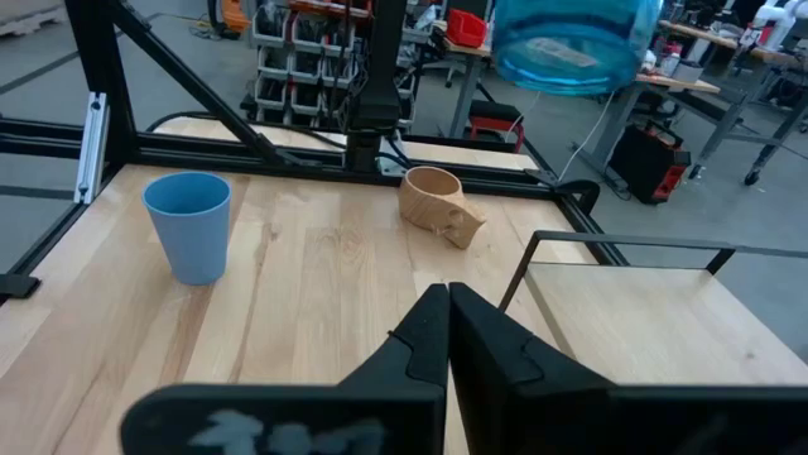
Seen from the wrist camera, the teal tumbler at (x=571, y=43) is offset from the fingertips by fifty-nine millimetres to the right.
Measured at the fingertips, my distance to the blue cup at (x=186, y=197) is four hundred twenty-two millimetres.
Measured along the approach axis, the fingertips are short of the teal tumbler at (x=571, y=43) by ninety-two millimetres.
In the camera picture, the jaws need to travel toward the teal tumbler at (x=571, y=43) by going up.
